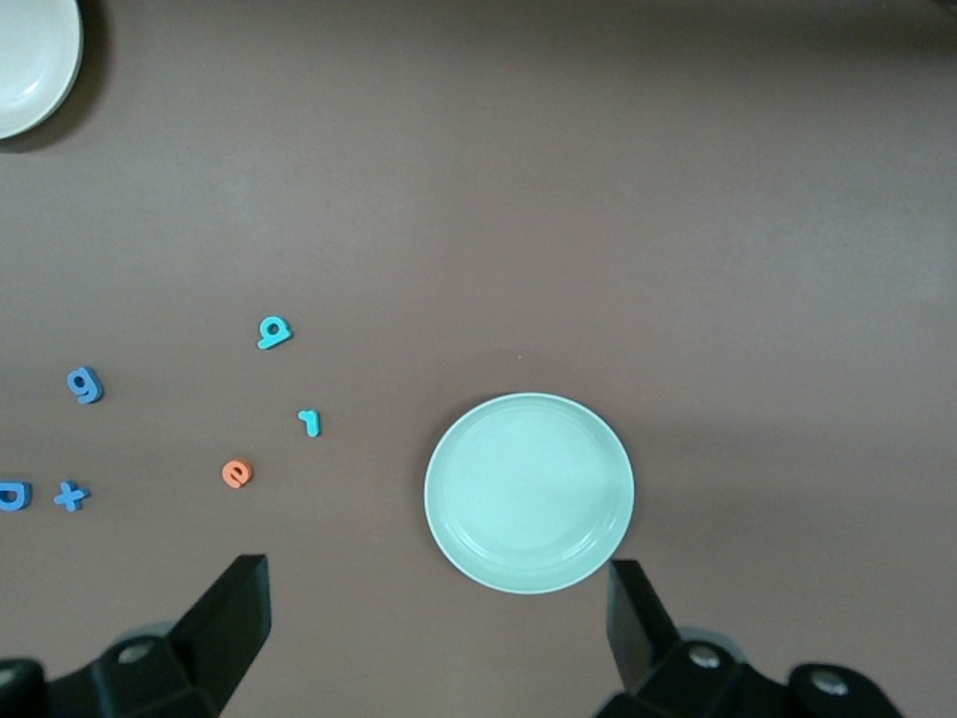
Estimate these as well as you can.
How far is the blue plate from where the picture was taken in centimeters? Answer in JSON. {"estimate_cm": 56.5}
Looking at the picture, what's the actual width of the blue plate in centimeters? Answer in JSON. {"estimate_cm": 19.8}
